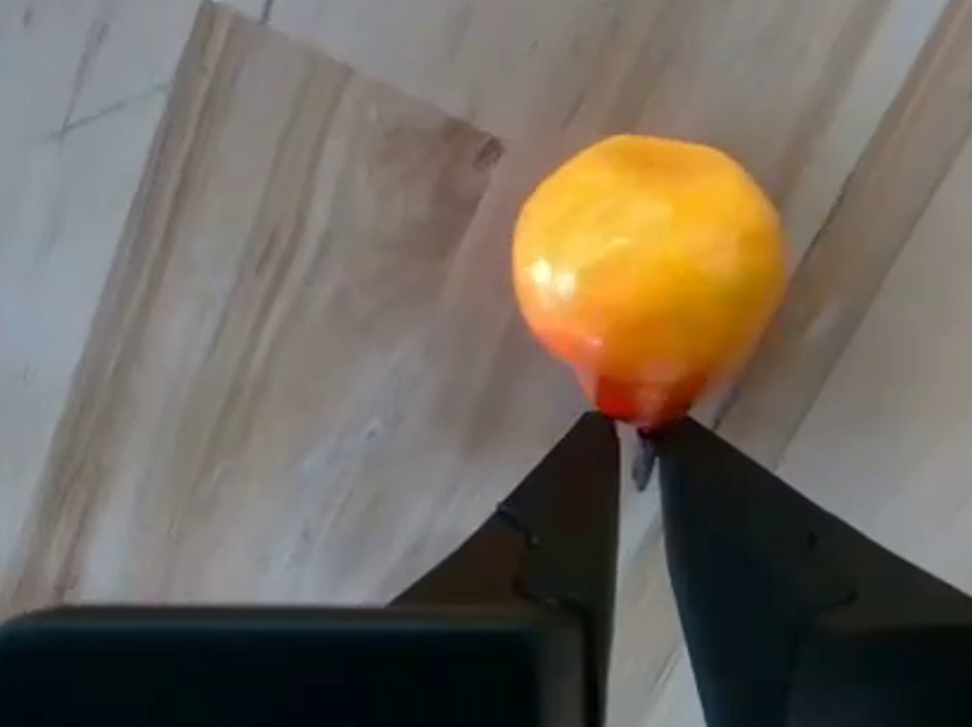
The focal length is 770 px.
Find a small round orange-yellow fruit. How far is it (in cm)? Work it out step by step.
Pixel: (646, 240)
Edges: (550, 352), (750, 178)
Apparent size = √((750 − 550)² + (352 − 178)²) = 265 px
Physical size ≈ 3.2 cm
Distance from the camera = focal length × physical size / apparent size = 770 × 3.2 / 265 = 9.3 cm
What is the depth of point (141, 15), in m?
0.09
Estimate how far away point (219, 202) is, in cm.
9.8
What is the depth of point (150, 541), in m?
0.11
